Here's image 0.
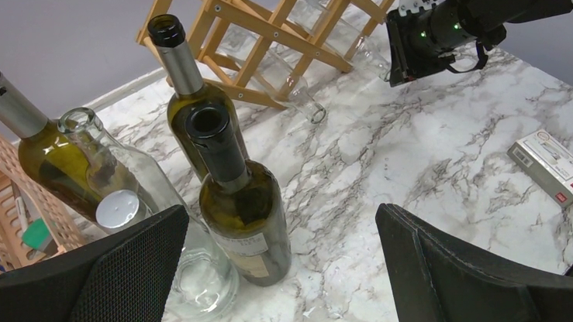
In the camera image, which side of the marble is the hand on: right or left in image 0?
Left
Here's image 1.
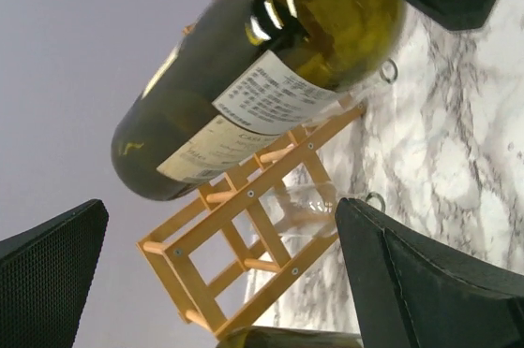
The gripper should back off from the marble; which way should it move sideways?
Left
